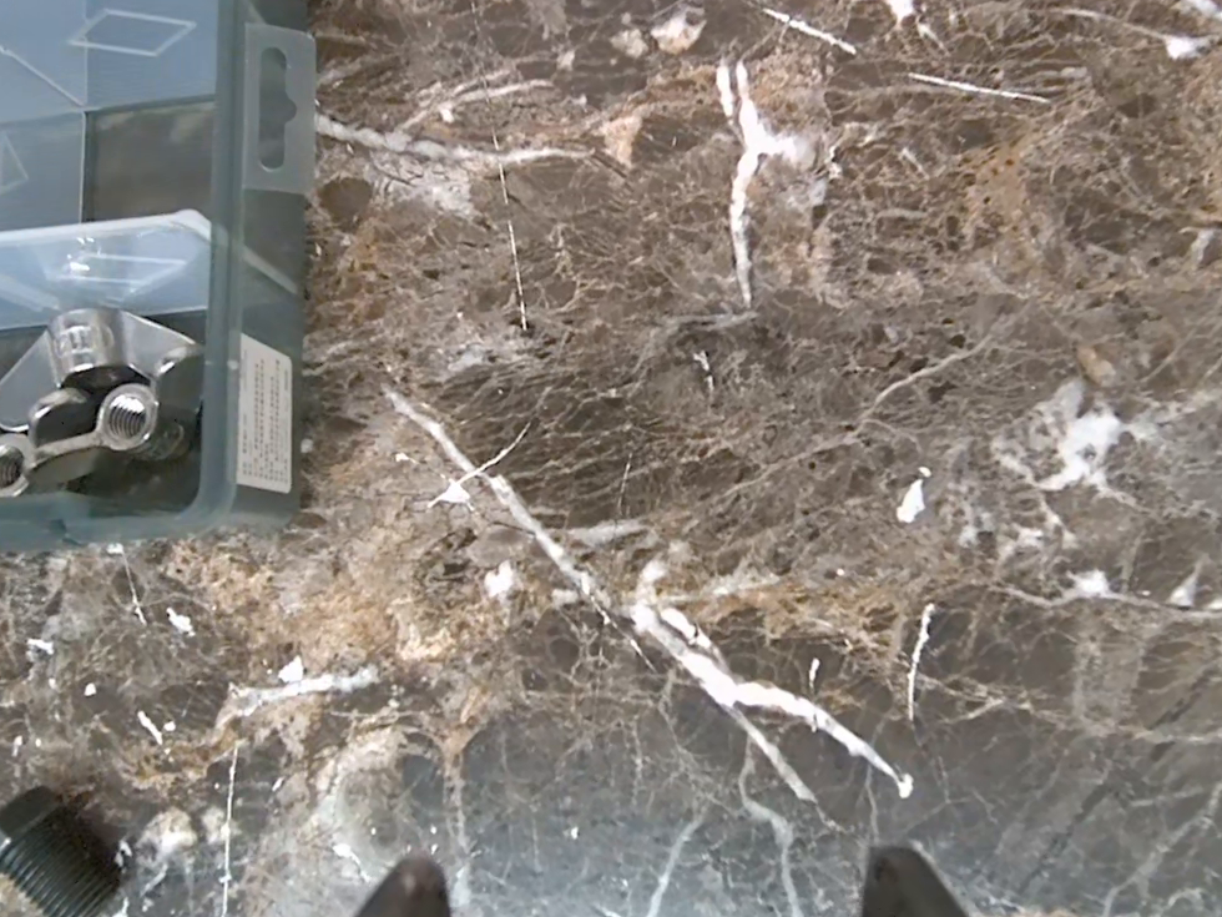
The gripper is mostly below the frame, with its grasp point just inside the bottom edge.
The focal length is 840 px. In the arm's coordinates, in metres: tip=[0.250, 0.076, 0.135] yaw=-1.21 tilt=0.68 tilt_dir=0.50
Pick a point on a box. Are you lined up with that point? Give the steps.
Box: pixel (277, 263)
Where the gripper would land, going straight down: (707, 735)
Error right in the image ≈ -0.111 m
Error up in the image ≈ 0.114 m
Image right, in the arm's axes = (cos(yaw), sin(yaw)) = (cos(-1.21), sin(-1.21)) = (0.353, -0.936)
Image up, in the arm's axes = (-sin(yaw), cos(yaw)) = (0.936, 0.353)
Move = error right × image right + error up × image up = -0.111 × (0.353, -0.936) + 0.114 × (0.936, 0.353) = (0.068, 0.144) m
Goal = tip + move = (0.250, 0.076) + (0.068, 0.144) = (0.318, 0.220) m
Distance to move = √(0.068² + 0.144²) = 0.159 m
Lined up (within 0.02 m)? 0.159 ≥ 0.02, so no
